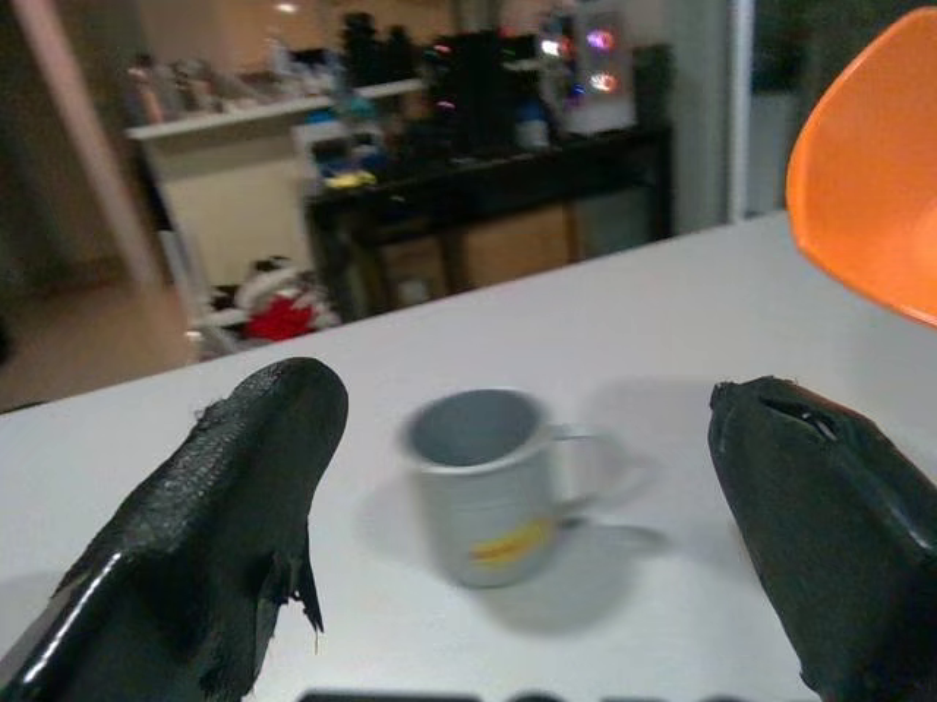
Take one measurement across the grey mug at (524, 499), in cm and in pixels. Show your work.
Actual span ≈ 9.7 cm
Edge pixels: (494, 389), (542, 565)
Span in the image = sqrt((542 - 494)^2 + (565 - 389)^2) = 182 px
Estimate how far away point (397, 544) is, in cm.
34.3
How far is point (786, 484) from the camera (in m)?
0.08
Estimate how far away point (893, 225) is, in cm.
25.1
